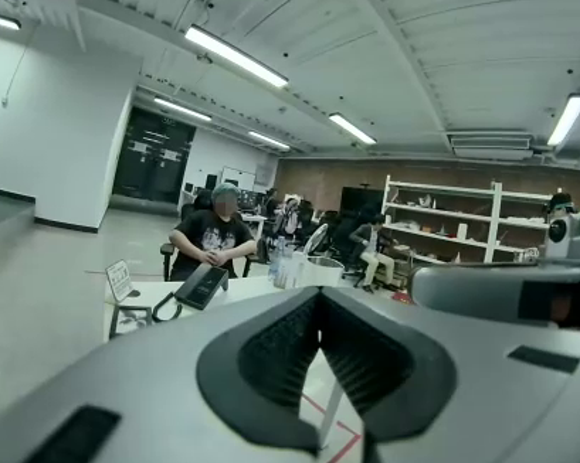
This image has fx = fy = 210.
Point (128,247) is less than 1m from camera, true? Yes or no?

No

Point (326,106) is less than 5.9m from camera, true? Yes or no?

Yes

Point (246,125) is less than 6.9m from camera, true? Yes or no?

Yes

